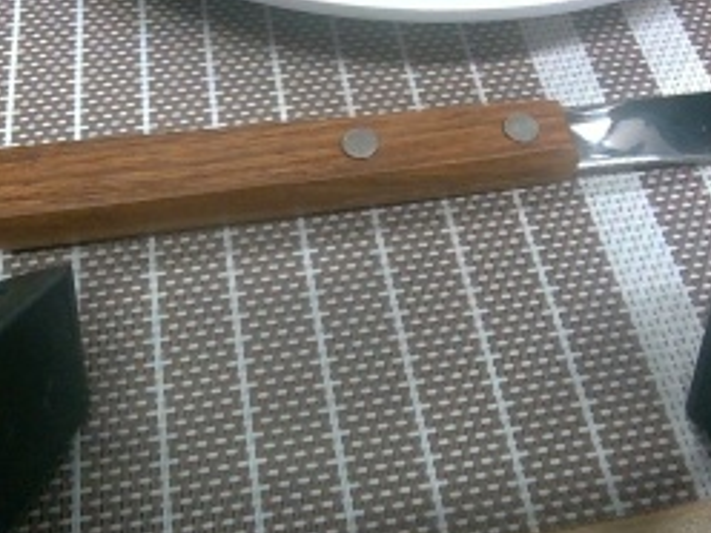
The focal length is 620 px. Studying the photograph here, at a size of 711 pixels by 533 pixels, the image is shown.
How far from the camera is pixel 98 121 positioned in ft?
0.375

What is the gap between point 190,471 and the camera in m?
0.090

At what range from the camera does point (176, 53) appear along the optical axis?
0.122 m

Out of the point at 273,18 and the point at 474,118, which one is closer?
the point at 474,118

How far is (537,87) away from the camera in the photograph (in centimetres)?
12.2

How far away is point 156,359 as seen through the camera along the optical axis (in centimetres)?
9.7

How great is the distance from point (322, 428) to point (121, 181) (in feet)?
0.160

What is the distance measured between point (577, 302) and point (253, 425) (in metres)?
0.056

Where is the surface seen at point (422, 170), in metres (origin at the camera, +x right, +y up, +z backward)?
(0.011, 0.015, -0.101)

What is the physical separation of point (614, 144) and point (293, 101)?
0.059 m

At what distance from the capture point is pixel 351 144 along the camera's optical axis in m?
0.100

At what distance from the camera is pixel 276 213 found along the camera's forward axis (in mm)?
102

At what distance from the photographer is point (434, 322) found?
0.333 ft

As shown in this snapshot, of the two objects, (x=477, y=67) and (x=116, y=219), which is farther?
(x=477, y=67)

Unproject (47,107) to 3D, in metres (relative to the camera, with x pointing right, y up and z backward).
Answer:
(-0.058, 0.030, -0.115)

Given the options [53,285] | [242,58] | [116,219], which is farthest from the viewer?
[242,58]

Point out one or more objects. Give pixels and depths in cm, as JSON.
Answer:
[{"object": "mat", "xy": [296, 388], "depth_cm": 9.6}, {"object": "knife", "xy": [296, 167], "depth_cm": 9.9}]

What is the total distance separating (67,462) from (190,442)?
0.060 feet
